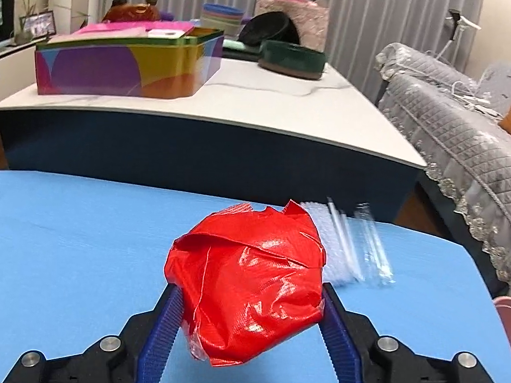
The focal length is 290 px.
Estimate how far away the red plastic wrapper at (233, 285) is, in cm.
12.1
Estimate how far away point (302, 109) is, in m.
0.35
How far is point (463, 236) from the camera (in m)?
0.74
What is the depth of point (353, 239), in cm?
31.5
